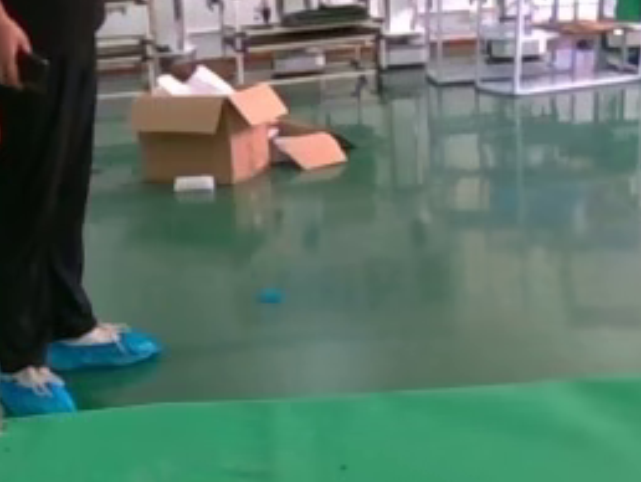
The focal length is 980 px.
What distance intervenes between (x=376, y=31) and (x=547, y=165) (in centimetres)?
185.9

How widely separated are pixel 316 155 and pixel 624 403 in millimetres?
3946

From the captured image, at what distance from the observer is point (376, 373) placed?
2.541 metres

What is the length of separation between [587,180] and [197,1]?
2.814m

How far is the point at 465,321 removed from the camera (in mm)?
2845

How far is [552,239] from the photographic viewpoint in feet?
11.588

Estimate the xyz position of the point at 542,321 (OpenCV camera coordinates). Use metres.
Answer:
(0.623, 0.231, 2.836)

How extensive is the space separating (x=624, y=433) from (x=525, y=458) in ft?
0.261

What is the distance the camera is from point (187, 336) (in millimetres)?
2796

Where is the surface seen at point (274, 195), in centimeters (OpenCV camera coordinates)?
(-20.5, -19.7, 422.8)

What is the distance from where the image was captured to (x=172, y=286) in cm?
322.2

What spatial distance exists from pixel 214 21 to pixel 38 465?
5556 mm

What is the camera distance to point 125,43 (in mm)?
5727

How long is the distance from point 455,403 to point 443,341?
2.008m

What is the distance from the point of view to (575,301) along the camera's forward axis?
297.1 cm

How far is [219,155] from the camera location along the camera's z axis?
13.870 ft

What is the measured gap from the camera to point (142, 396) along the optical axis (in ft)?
8.021

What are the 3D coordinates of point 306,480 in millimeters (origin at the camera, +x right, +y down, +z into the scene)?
(-10, 160, 649)
